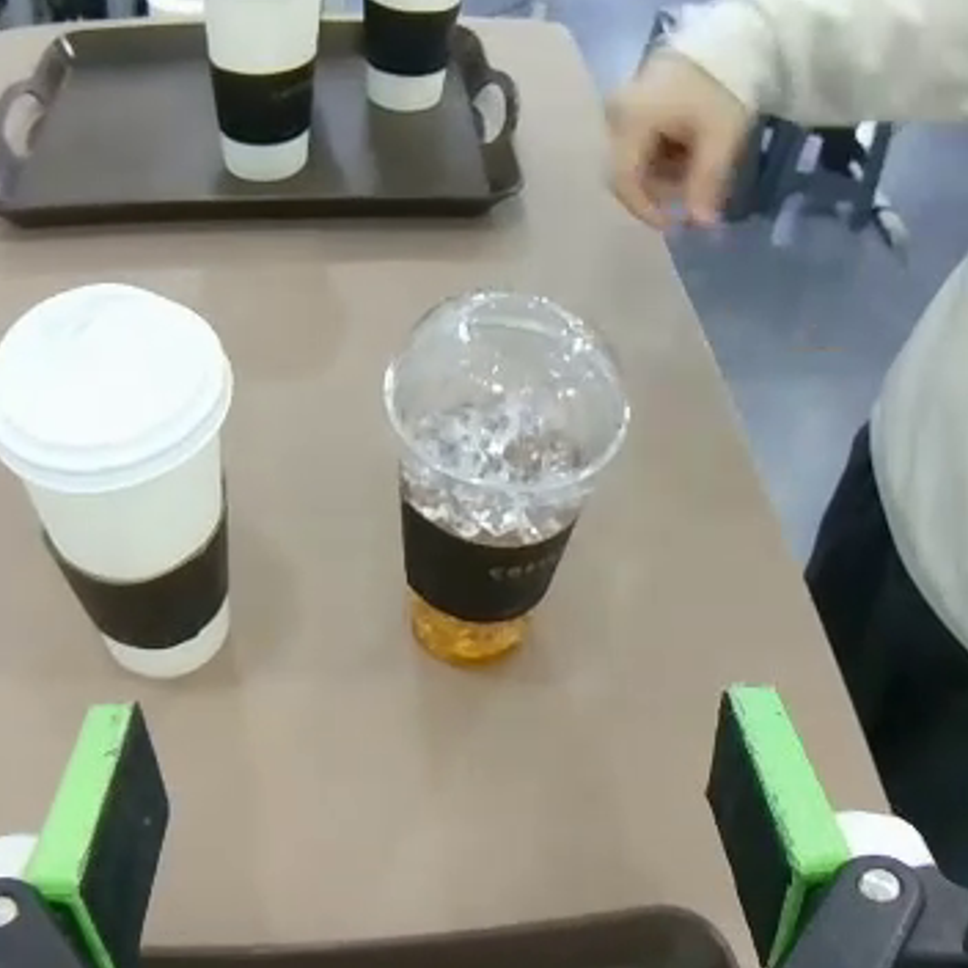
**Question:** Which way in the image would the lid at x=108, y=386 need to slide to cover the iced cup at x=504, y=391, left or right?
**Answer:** Right.

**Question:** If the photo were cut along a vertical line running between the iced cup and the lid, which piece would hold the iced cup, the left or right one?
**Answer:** Right.

